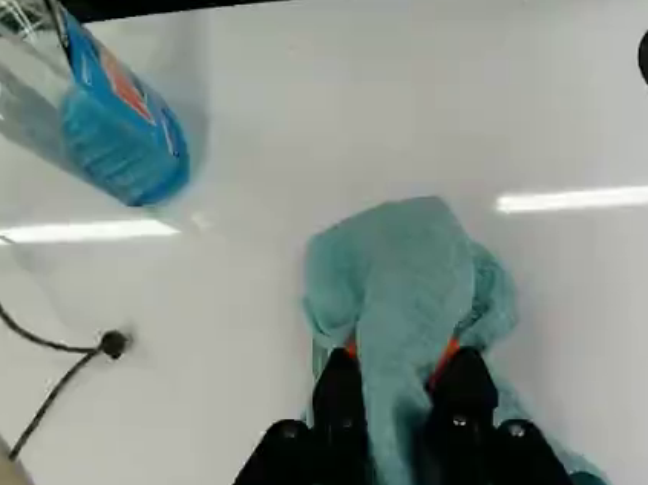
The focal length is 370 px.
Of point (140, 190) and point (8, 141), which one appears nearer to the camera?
point (140, 190)

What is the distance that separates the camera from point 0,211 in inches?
13.17

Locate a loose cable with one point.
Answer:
(14, 325)

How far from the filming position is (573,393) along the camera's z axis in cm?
21.0

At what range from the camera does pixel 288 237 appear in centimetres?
28.2

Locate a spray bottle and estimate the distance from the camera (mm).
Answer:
[127, 136], 251 mm

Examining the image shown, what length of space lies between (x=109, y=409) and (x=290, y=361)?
0.415 feet

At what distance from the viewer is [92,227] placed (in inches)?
12.42

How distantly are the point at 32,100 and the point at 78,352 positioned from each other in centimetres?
15.7

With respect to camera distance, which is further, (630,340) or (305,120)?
(305,120)

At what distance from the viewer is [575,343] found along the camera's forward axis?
0.717ft

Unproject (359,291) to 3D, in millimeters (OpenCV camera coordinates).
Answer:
(14, 20, 148)

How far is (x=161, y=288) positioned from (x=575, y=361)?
297 mm

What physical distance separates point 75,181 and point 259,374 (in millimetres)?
210

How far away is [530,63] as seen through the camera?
28.2cm

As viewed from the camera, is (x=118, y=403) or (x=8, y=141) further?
(x=8, y=141)

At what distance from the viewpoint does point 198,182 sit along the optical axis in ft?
1.016

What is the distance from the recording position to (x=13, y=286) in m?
0.313

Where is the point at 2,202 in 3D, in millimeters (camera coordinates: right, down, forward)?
(-245, -29, 337)

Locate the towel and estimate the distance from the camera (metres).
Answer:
[411,270], 0.129 metres
